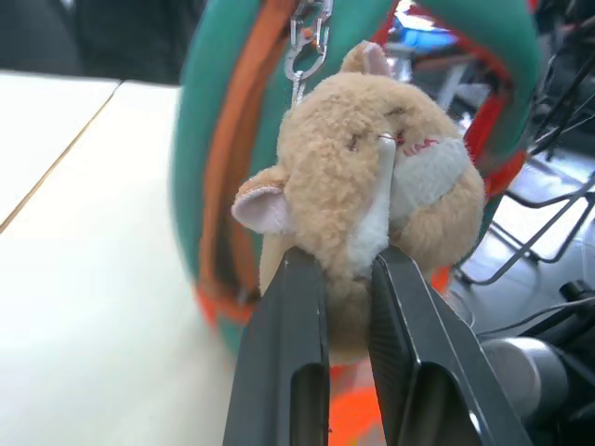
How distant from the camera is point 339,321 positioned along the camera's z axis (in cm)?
8.3

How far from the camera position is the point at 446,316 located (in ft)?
0.218

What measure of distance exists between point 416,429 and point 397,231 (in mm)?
44

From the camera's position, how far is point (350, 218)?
0.265 feet

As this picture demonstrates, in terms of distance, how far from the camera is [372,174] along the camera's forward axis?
0.275 feet

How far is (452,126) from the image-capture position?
96mm

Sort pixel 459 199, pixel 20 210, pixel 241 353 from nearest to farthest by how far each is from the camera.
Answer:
pixel 241 353
pixel 459 199
pixel 20 210

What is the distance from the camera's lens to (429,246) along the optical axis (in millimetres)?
91

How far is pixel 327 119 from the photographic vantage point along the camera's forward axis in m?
0.085

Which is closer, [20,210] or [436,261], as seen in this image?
[436,261]

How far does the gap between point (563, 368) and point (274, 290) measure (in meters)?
0.449

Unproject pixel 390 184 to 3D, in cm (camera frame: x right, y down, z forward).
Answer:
(2.2, -0.9, 8.7)

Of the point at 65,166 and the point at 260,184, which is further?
the point at 65,166

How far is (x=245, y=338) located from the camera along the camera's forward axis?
0.219ft

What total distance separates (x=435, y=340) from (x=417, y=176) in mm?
43

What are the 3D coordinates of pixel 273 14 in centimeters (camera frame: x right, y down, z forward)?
(-0.7, -6.5, 11.3)

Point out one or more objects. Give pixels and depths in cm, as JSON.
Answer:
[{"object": "plush hamster", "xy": [371, 195], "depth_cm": 8.3}]
